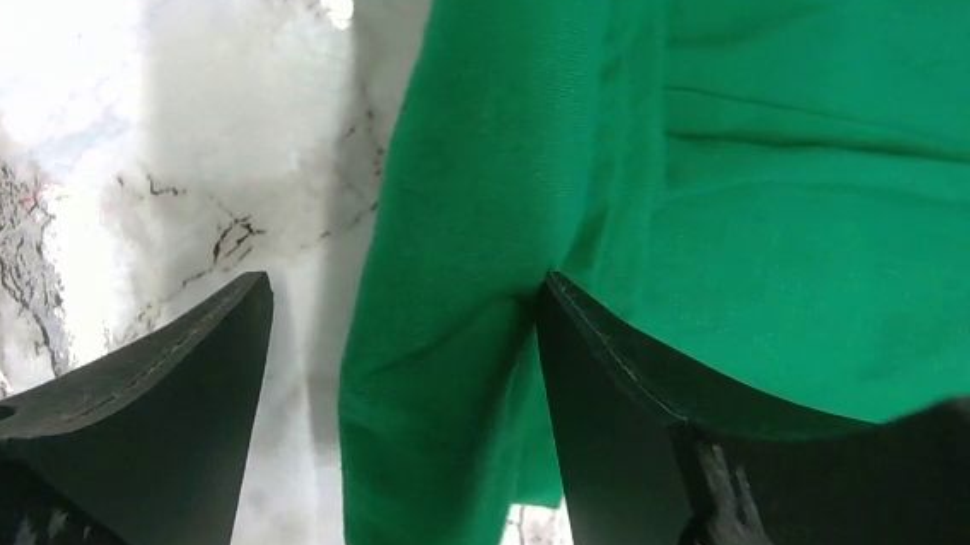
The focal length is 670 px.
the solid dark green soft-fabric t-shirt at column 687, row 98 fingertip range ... 3.6 inches.
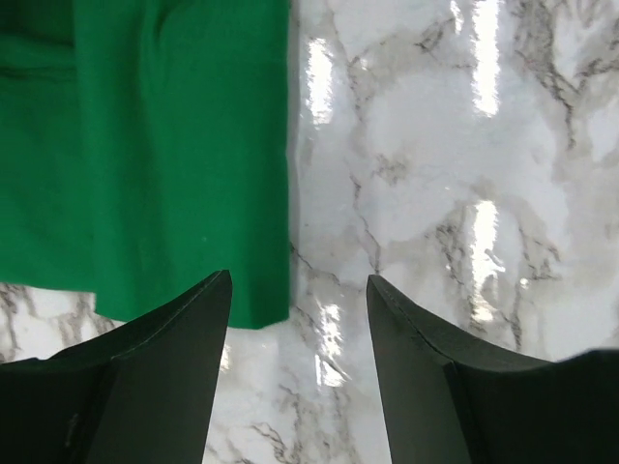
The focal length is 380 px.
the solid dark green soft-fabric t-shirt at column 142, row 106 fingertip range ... 4.4 inches.
